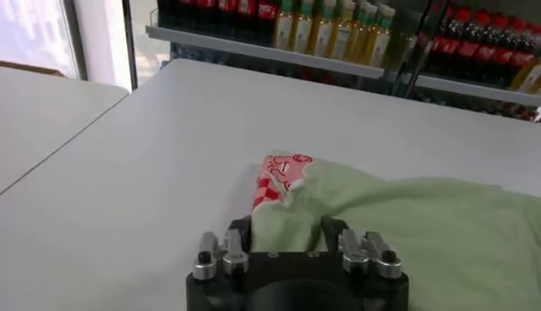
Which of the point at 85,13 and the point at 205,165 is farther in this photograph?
the point at 85,13

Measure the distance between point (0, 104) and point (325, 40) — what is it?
3.090ft

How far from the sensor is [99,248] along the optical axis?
7.26 inches

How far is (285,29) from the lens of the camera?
99.2 cm

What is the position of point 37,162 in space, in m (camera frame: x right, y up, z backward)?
(-0.202, -0.002, -0.239)

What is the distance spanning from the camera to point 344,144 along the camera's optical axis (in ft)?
1.21

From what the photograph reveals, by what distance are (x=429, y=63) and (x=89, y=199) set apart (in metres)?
1.20

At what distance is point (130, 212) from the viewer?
213 mm

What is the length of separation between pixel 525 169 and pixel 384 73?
733mm

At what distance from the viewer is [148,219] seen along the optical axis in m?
0.21

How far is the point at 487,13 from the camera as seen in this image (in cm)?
109.4

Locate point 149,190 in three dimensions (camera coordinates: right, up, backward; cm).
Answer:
(-10.3, -2.6, -23.6)

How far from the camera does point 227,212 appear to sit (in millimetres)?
232

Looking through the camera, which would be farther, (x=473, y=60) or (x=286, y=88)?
(x=473, y=60)

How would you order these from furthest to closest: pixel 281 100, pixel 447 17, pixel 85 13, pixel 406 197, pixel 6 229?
pixel 85 13 → pixel 447 17 → pixel 281 100 → pixel 406 197 → pixel 6 229

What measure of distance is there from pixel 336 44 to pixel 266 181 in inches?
36.20

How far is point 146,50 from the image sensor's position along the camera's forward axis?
1577 millimetres

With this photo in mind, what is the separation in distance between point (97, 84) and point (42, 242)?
26.4 centimetres

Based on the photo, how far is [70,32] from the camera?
5.154 feet

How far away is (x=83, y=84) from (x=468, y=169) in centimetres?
53.2

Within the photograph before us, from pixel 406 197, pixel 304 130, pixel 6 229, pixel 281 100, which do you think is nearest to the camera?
pixel 6 229

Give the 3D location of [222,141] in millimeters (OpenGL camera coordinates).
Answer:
(-55, 21, -319)

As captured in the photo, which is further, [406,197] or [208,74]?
[208,74]
